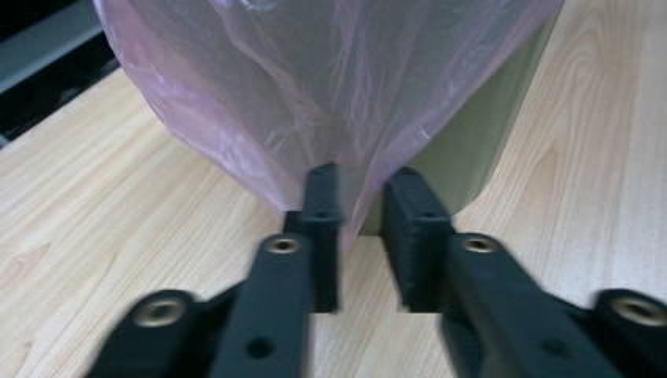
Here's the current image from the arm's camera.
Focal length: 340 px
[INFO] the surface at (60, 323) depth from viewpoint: 8 in.
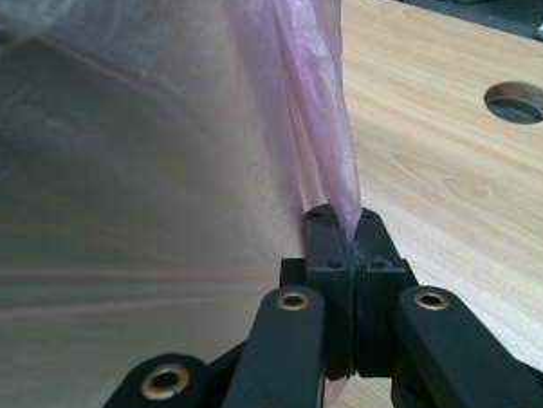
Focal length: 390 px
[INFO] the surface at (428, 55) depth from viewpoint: 13 in.
